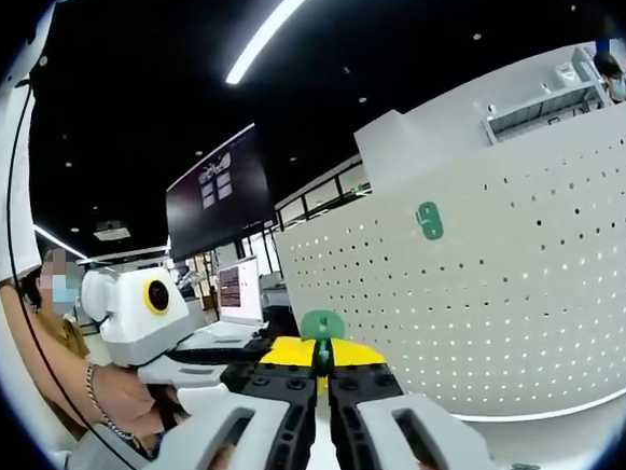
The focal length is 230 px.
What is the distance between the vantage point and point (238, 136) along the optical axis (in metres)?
0.699

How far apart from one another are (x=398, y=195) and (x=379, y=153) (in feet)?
9.257

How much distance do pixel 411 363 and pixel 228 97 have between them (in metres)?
2.676

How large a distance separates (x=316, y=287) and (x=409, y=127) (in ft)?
9.219

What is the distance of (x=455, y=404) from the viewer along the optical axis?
21.9 centimetres

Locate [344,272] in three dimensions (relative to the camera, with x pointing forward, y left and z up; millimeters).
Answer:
(363, -50, -60)

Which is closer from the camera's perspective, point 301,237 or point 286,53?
point 301,237

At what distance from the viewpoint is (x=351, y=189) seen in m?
3.950

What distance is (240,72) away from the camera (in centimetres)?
143.0

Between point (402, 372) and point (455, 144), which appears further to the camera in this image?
point (455, 144)

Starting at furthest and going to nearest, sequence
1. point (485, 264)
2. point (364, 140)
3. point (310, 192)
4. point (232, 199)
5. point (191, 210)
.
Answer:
point (310, 192) → point (364, 140) → point (191, 210) → point (232, 199) → point (485, 264)

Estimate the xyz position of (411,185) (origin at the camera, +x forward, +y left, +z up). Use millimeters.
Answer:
(257, -120, 60)

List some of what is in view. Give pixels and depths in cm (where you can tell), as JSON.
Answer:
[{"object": "pegboard", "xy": [522, 303]}, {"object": "green hook", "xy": [322, 326], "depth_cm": 12.2}]

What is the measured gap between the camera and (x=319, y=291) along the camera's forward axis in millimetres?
417

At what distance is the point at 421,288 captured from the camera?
0.863ft

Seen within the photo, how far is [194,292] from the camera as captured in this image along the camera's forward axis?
14.833 feet

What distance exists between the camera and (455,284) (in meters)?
0.228

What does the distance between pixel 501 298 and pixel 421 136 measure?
9.178 ft
